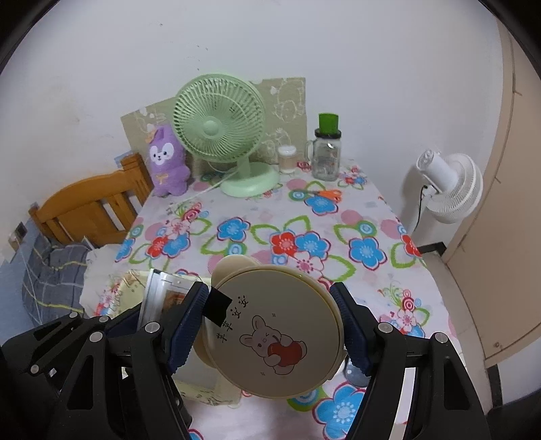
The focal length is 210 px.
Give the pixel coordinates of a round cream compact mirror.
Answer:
(274, 333)

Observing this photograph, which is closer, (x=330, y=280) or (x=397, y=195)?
(x=330, y=280)

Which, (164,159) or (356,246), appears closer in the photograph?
(356,246)

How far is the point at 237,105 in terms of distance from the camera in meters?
0.344

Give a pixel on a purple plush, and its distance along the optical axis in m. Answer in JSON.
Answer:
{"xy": [165, 162], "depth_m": 0.530}

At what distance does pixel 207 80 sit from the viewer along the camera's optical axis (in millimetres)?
311

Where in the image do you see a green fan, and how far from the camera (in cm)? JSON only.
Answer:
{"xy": [220, 128], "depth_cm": 37.2}

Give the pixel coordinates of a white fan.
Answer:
(449, 183)

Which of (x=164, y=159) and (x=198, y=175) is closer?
(x=164, y=159)

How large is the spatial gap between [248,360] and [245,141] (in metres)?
0.408

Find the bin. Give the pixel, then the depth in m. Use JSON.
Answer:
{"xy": [135, 281], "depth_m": 0.278}

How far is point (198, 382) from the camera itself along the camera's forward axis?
0.763ft

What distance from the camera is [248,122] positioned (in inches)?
14.70

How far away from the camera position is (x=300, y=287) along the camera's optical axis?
8.8cm

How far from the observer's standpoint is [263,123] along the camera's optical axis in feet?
1.269

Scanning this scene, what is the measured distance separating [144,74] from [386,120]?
0.796 m

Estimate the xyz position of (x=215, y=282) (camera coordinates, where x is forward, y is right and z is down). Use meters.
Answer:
(0.103, -0.027, 0.026)

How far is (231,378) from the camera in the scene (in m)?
0.093

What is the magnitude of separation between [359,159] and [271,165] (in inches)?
12.74

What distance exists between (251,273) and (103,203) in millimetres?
930

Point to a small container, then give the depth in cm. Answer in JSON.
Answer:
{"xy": [287, 158], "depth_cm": 58.1}

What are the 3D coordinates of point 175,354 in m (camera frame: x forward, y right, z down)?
(0.065, -0.036, 0.047)

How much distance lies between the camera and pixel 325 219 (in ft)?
1.483
